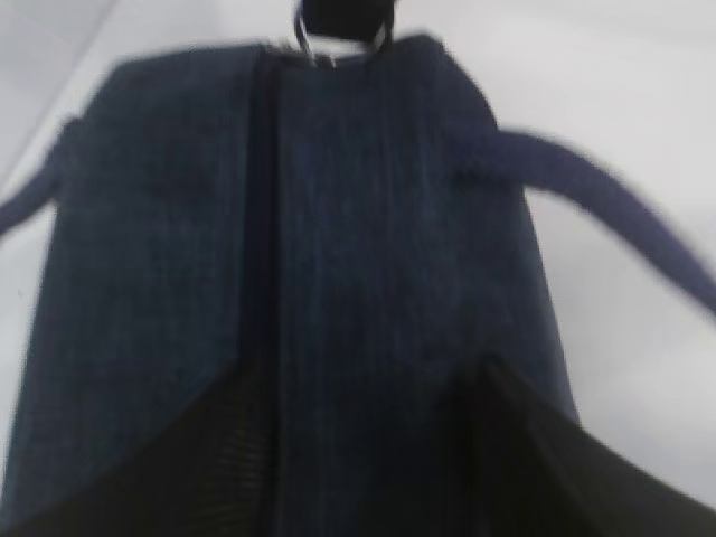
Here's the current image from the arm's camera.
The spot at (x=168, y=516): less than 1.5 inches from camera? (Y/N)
N.

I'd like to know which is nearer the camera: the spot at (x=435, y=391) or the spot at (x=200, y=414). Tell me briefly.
The spot at (x=200, y=414) is nearer.

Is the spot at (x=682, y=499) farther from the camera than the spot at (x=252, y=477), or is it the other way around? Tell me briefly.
The spot at (x=252, y=477) is further.

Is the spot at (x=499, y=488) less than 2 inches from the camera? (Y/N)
N.

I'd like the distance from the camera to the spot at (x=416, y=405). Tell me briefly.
Estimated at 4.5 inches.

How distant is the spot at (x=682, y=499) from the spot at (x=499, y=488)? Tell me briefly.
My estimate is 1.4 inches.

